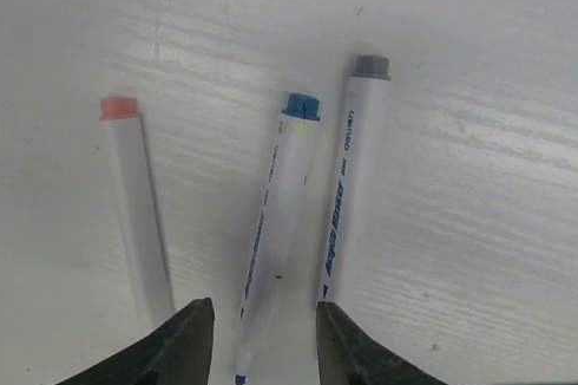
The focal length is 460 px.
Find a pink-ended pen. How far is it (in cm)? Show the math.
Pixel: (132, 204)
Edge pixels: (119, 215), (157, 208)
Apparent span = sqrt((157 - 119)**2 + (215 - 208)**2) = 39 px
Real span ~ 1.3 cm
Depth = focal length * real span / apparent span = 460 * 1.3 / 39 = 15.3 cm
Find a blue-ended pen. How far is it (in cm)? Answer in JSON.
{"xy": [276, 228], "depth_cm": 16.4}
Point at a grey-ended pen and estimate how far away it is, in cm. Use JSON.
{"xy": [349, 194], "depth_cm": 15.5}
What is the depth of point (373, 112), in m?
0.14
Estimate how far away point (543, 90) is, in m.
0.15
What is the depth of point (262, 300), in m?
0.17
